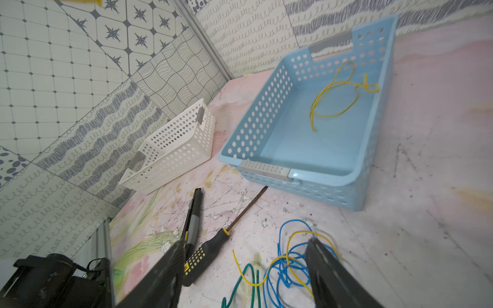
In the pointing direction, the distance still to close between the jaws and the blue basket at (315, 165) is 17 cm.
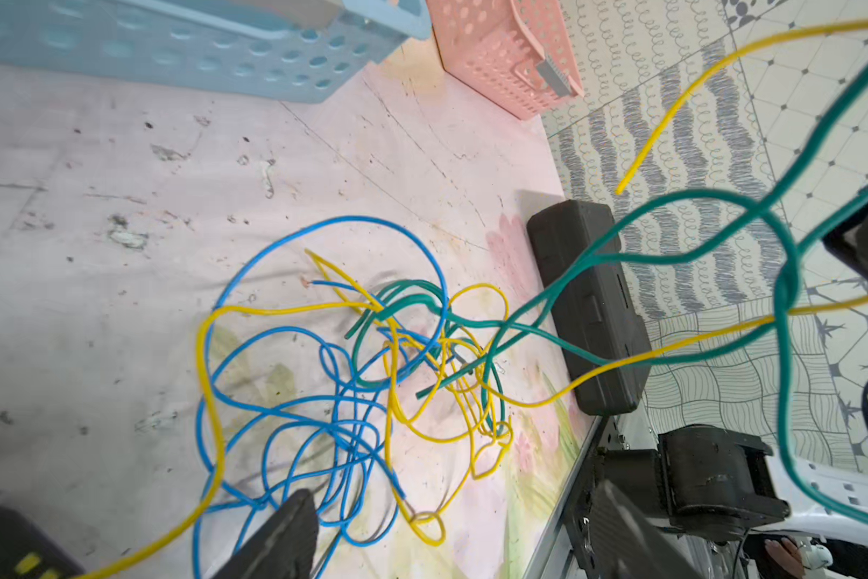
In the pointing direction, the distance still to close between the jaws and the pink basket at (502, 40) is 33 cm.
